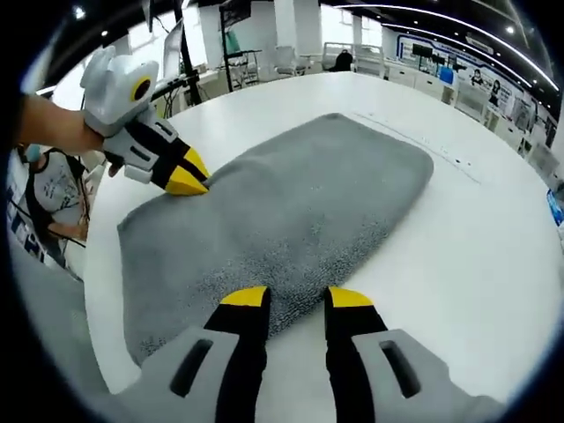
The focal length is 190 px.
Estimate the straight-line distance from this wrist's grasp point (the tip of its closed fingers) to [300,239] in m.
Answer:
0.033

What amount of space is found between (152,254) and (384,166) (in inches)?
9.83

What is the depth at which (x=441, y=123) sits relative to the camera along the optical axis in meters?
0.342

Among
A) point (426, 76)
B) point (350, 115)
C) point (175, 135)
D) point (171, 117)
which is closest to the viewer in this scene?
point (175, 135)

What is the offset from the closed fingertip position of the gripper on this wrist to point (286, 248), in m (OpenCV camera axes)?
(-0.015, -0.025, 0.007)

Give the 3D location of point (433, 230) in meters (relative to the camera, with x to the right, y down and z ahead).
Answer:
(0.144, 0.025, 0.150)

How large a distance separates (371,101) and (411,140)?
8.45 inches

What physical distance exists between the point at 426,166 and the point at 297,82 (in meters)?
0.592

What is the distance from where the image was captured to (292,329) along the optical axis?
108 mm

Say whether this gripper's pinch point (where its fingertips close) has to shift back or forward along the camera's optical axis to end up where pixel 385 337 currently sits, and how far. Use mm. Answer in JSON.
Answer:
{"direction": "back", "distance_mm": 75}

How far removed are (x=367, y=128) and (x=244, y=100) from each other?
37.2 cm

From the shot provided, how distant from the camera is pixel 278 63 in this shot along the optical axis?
2.600m

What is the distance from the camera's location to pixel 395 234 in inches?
6.02

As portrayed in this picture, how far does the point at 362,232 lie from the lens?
0.139 metres

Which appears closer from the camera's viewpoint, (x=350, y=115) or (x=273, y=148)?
(x=273, y=148)

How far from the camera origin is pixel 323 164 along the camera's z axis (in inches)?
7.54

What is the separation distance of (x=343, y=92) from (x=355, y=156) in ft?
1.275

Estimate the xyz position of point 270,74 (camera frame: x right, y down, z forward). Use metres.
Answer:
(-0.345, -2.139, 2.479)

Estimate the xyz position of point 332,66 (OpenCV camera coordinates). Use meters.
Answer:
(0.585, -2.023, 2.110)

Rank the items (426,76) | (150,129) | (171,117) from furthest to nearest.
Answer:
1. (426,76)
2. (171,117)
3. (150,129)

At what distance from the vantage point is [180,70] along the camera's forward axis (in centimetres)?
43.3

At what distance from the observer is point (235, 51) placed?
3.939ft

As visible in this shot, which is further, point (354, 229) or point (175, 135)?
point (175, 135)

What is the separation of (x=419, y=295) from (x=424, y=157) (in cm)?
16.5

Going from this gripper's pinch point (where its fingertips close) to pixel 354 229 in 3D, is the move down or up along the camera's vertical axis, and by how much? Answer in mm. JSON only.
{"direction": "up", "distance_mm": 37}

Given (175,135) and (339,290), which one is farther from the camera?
(175,135)

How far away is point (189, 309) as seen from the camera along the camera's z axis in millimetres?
105
